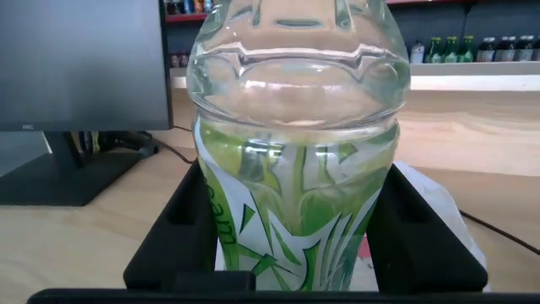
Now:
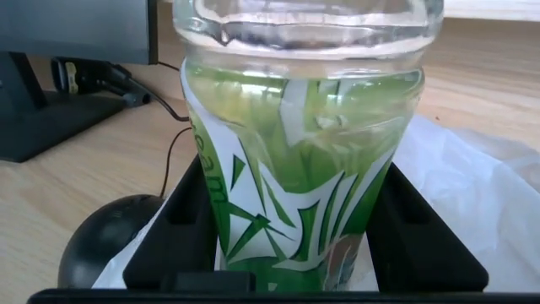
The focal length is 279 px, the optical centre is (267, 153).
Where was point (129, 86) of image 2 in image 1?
[141, 141]
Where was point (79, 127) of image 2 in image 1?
[114, 177]
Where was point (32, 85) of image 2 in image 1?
[73, 151]
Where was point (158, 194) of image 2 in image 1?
hidden
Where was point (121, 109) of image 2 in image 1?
[138, 160]
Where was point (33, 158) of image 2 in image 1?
[90, 202]
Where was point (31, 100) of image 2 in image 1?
[73, 162]
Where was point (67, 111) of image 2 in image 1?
[99, 166]
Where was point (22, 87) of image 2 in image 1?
[67, 153]
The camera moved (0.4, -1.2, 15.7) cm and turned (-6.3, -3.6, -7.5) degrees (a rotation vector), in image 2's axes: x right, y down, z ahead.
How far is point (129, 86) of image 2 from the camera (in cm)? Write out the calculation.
Match in image 1: (141, 141)
Lens distortion: small
With the camera's turn undone = (141, 141) rotated by (6.3, 3.6, 7.5) degrees = (165, 96)
Shift in x = 165 - 129 = 36 px
Pixels from centre = 165 - 267 = -102 px
Depth = (focal length * move right - pixels from centre * move ahead) / shift = (279 * 0.4 - (-102) * 15.7) / 36 = (111.6 - (-1601.4)) / 36 = 1713 / 36 = 47.6 cm
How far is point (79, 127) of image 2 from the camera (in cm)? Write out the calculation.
Match in image 1: (114, 177)
Lens distortion: small
With the camera's turn undone = (114, 177) rotated by (6.3, 3.6, 7.5) degrees = (136, 128)
Shift in x = 136 - 79 = 57 px
Pixels from centre = 136 - 267 = -131 px
Depth = (focal length * move right - pixels from centre * move ahead) / shift = (279 * 0.4 - (-131) * 15.7) / 57 = (111.6 - (-2056.7)) / 57 = 2168.3 / 57 = 38.0 cm
